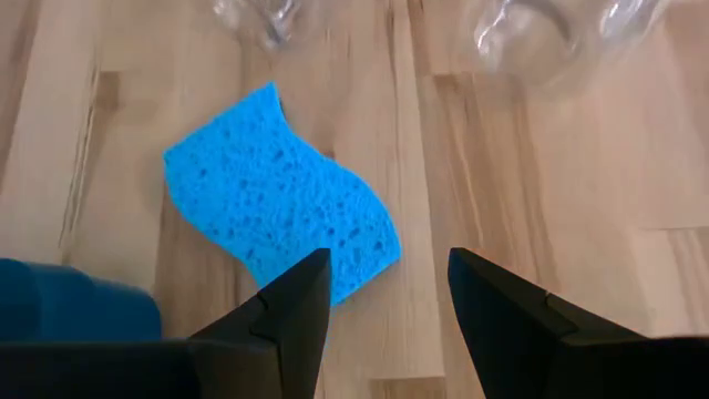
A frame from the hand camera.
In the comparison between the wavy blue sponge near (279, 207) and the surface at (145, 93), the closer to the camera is the wavy blue sponge near (279, 207).
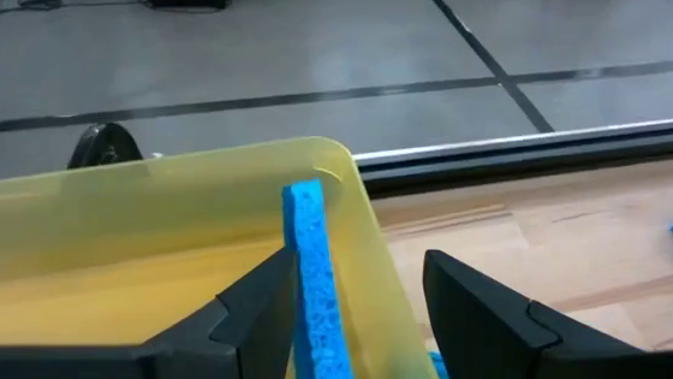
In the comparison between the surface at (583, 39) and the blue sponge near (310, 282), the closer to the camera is the blue sponge near (310, 282).
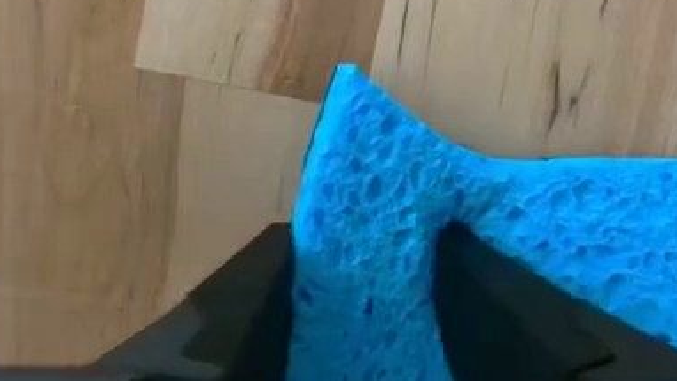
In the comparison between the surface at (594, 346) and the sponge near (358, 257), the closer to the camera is the surface at (594, 346).
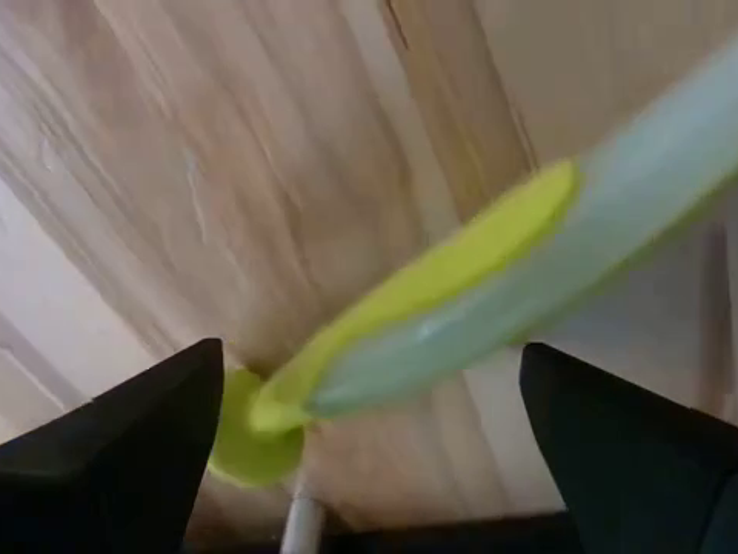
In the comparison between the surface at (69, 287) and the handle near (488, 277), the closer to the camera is the handle near (488, 277).
